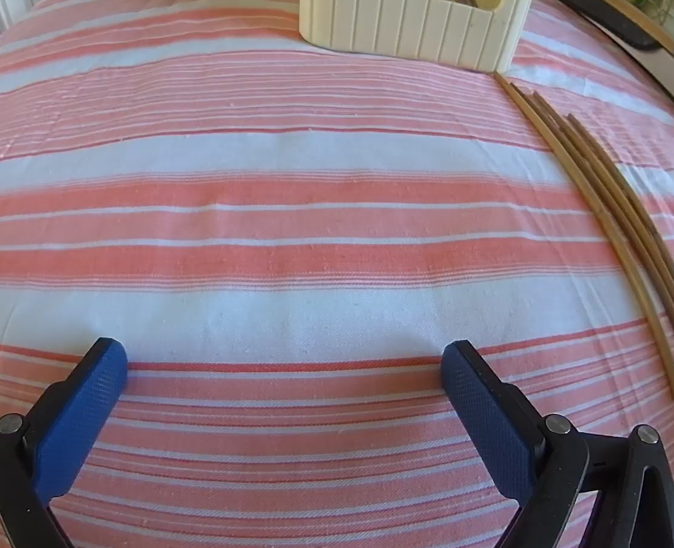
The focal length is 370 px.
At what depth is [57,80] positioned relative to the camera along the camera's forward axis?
17.4 cm

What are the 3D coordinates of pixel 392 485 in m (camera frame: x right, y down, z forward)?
(0.018, 0.061, 0.096)

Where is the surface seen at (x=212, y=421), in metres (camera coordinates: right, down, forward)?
(-0.035, 0.043, 0.098)

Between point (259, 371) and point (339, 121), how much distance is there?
12.4cm

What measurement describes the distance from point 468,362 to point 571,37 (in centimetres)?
46.3

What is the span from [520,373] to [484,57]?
20.9cm

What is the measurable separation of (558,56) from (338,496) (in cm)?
39.6

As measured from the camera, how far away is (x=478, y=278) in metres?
0.135

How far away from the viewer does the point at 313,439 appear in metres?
0.100

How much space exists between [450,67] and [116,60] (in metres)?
0.230

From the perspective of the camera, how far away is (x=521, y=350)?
0.400ft

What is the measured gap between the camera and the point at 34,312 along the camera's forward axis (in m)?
0.103

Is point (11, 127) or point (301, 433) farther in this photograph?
point (11, 127)

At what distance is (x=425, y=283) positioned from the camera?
0.132m

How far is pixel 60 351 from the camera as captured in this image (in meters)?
0.098

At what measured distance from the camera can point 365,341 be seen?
11.8 centimetres

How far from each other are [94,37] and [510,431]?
34.5 cm

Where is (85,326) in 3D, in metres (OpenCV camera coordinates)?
(-0.083, 0.020, 0.105)

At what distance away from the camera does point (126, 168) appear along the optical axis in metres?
0.142

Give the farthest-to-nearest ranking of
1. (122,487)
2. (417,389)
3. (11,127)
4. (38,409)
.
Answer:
(11,127), (417,389), (122,487), (38,409)

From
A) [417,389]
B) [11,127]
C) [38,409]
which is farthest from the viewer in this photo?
[11,127]

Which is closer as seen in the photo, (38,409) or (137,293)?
(38,409)

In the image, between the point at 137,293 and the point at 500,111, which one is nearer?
the point at 137,293
